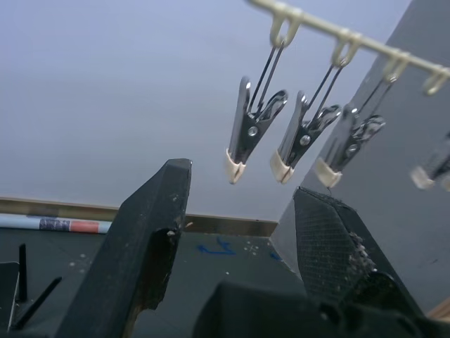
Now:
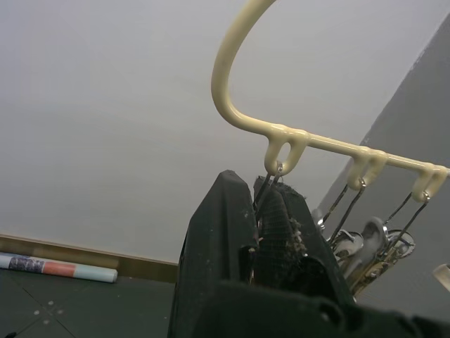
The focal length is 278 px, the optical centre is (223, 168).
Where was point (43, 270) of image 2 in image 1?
[70, 229]
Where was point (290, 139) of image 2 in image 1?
moved
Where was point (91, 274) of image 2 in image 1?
hidden
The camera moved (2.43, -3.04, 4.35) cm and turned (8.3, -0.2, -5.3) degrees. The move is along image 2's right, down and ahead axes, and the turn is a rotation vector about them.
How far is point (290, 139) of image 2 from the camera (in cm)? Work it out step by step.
In image 1: it moved, so can't triangulate
Depth ≈ 11.2 cm
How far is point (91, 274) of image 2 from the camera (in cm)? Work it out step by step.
In image 1: hidden, so can't triangulate
Depth ≈ 90.7 cm
